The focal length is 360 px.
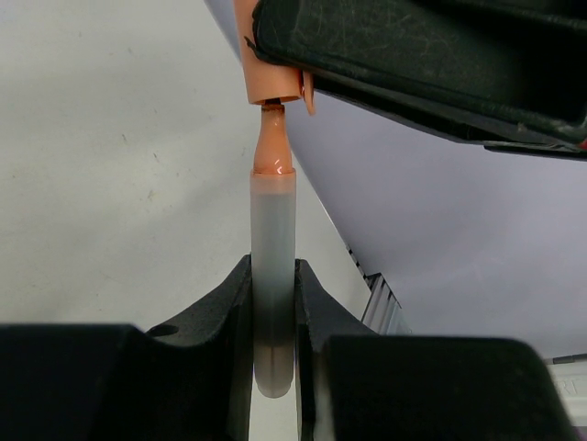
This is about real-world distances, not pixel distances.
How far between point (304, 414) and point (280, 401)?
38.1cm

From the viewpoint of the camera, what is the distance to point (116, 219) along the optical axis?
325 millimetres

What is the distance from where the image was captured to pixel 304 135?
65.6cm

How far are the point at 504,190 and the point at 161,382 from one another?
630mm

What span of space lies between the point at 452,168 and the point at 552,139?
53.9 cm

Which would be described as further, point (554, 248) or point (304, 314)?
point (554, 248)

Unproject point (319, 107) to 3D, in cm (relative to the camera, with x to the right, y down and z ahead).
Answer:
(4.7, -20.0, 62.2)

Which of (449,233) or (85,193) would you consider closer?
(85,193)

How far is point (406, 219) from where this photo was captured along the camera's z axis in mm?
649

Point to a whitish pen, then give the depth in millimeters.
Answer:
(273, 216), 108 millimeters

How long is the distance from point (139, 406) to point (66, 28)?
429 mm

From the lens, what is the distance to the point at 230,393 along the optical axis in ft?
0.237

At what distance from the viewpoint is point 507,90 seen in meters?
0.086

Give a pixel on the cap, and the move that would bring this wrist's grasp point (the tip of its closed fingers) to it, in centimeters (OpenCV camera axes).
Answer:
[273, 78], offset (0.1, -5.5, -5.6)

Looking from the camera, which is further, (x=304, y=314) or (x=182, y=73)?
(x=182, y=73)

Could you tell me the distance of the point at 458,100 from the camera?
3.36 inches

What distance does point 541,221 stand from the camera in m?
0.562

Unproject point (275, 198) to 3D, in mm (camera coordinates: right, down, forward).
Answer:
(-5, -7, 107)

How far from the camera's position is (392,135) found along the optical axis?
59.3 centimetres
